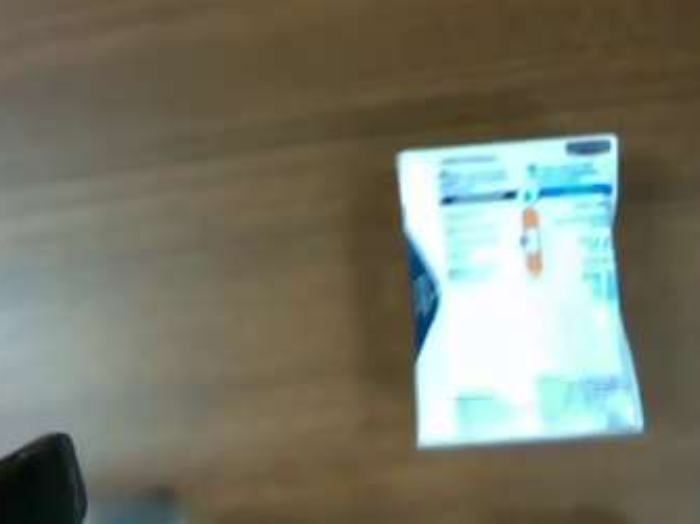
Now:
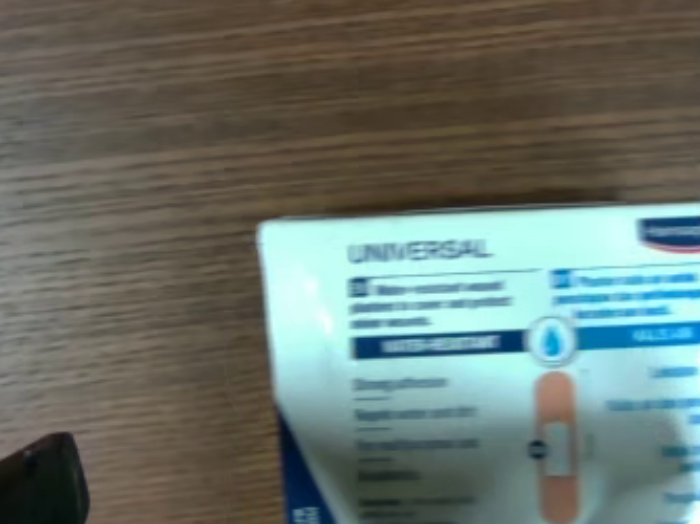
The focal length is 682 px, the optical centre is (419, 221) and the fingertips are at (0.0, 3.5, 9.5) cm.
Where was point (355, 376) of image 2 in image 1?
[442, 213]
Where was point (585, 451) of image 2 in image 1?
[544, 241]
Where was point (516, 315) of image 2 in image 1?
[512, 184]
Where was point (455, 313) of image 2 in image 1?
[485, 184]
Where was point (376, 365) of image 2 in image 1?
[451, 208]
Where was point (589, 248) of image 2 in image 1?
[544, 155]
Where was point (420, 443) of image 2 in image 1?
[471, 241]
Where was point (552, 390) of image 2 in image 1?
[528, 215]
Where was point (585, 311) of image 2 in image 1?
[542, 181]
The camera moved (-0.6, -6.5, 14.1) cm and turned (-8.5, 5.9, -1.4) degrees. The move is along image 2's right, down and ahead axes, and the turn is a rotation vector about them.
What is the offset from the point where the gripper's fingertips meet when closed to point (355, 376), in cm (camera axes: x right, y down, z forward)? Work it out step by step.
Match in image 1: (442, 213)
Lens distortion: small
Without the rotation = (442, 213) rotated by (8.5, -5.9, 1.4) degrees = (373, 110)
Parallax in y = 110 − 376 = -266 px
Pixels from centre = 110 − 221 = -111 px
Depth = (focal length × move down − pixels from centre × move ahead) / parallax = (682 × (-6.5) − (-111) × 14.1) / (-266) = (-4433 − (-1565.1)) / (-266) = -2867.9 / (-266) = 10.8 cm
Right of the camera = (x − centre x) × depth / focal length = (355 − 419) × 10.8 / 682 = -1.0 cm
Down from the camera = (y − centre y) × depth / focal length = (376 − 221) × 10.8 / 682 = 2.5 cm
Offset = (right, down, depth) − fingertips = (-1.0, 2.5, 10.8) − (0.0, 3.5, 9.5) = (-1.0, -1.0, 1.3) cm
Between the fingers? no
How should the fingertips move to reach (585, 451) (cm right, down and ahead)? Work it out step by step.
Match in image 1: (544, 241)
Lens distortion: small
Without the rotation = (544, 241) rotated by (8.5, -5.9, 1.4) degrees = (474, 142)
Parallax in y = 142 − 451 = -309 px
Pixels from centre = 142 − 221 = -79 px
Depth = (focal length × move down − pixels from centre × move ahead) / parallax = (682 × (-6.5) − (-79) × 14.1) / (-309) = (-4433 − (-1113.9)) / (-309) = -3319.1 / (-309) = 10.7 cm
Right of the camera = (x − centre x) × depth / focal length = (585 − 419) × 10.7 / 682 = 2.6 cm
Down from the camera = (y − centre y) × depth / focal length = (451 − 221) × 10.7 / 682 = 3.6 cm
Offset = (right, down, depth) − fingertips = (2.6, 3.6, 10.7) − (0.0, 3.5, 9.5) = (2.6, 0.1, 1.2) cm
Between the fingers? maybe
